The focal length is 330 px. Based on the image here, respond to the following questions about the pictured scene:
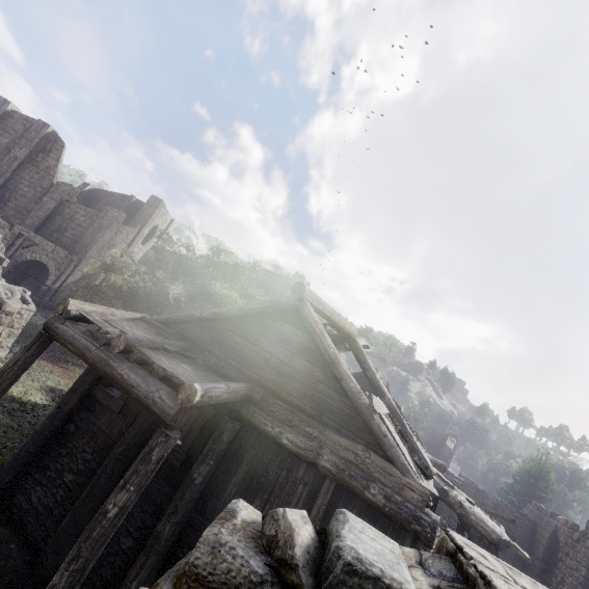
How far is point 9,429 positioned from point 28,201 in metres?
26.4

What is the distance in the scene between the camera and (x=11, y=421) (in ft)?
40.0

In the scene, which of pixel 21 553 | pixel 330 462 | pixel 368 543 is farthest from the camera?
pixel 21 553

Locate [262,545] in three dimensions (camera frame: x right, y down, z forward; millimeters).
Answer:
(-245, 1964, 2666)

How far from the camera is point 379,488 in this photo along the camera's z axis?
670cm

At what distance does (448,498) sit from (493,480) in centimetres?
5085

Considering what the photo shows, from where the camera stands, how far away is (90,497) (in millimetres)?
8046

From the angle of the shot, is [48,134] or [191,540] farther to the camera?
[48,134]

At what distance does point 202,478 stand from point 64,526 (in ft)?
11.1

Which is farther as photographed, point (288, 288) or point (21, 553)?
point (288, 288)

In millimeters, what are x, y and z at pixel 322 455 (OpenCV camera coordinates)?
(617, 3451, 7201)

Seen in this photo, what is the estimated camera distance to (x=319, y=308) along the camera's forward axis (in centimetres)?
952

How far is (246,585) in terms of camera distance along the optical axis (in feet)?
7.74

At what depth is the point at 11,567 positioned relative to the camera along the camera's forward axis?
7548 millimetres

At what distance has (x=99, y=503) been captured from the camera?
8.12 m

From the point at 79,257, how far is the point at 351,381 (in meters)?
29.7

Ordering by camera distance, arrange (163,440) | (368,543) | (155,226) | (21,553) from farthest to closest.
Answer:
(155,226) > (21,553) > (163,440) > (368,543)

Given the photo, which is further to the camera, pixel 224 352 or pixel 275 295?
pixel 275 295

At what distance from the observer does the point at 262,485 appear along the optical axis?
7373 mm

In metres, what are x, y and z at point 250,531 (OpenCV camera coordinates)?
(-0.35, 1.92, 2.77)

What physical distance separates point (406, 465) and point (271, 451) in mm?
2953

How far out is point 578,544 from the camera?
1592cm

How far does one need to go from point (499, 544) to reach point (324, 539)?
1015cm
